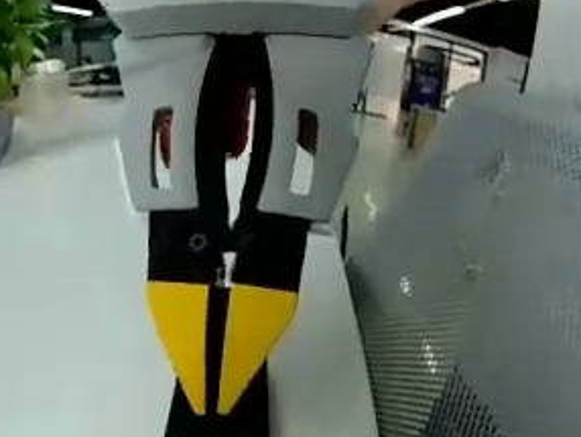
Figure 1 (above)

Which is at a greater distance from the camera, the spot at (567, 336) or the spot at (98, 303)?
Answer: Of the spot at (567, 336) and the spot at (98, 303), the one sitting further away is the spot at (98, 303).
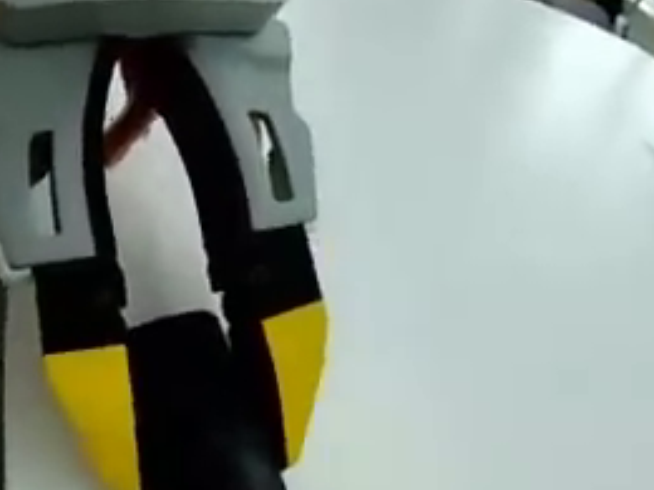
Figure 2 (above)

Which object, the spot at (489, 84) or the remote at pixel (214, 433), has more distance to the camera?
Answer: Of the spot at (489, 84) and the remote at pixel (214, 433), the more distant from the viewpoint is the spot at (489, 84).
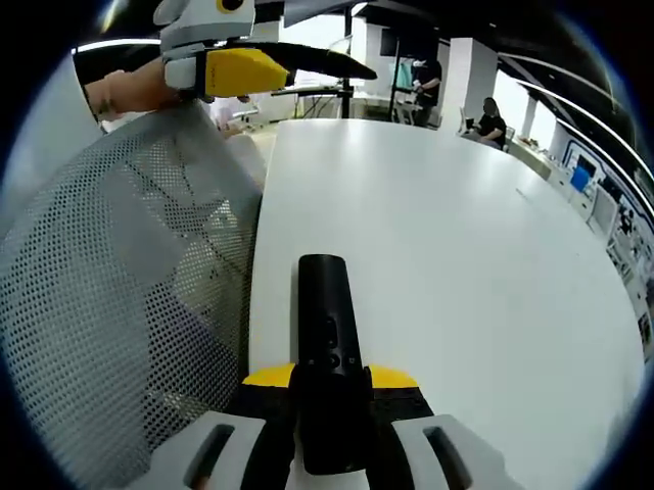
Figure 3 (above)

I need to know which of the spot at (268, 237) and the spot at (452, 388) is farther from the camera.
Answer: Out of the spot at (268, 237) and the spot at (452, 388), the one further from the camera is the spot at (268, 237).
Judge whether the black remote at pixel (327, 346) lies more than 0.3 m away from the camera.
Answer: Nope.
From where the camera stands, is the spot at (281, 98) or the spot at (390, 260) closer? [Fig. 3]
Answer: Between the spot at (390, 260) and the spot at (281, 98), the nearer to the camera turns out to be the spot at (390, 260).
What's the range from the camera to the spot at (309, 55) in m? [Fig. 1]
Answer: The distance between the lens and the spot at (309, 55) is 0.131 m.
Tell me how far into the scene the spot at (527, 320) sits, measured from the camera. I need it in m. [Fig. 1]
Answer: The spot at (527, 320) appears at a camera distance of 0.147 m.
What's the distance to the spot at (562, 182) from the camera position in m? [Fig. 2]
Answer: The distance from the camera to the spot at (562, 182) comes out to 0.349 m.
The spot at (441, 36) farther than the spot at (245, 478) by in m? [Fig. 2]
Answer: The camera's distance to the spot at (441, 36) is greater than its distance to the spot at (245, 478) by 0.362 m.
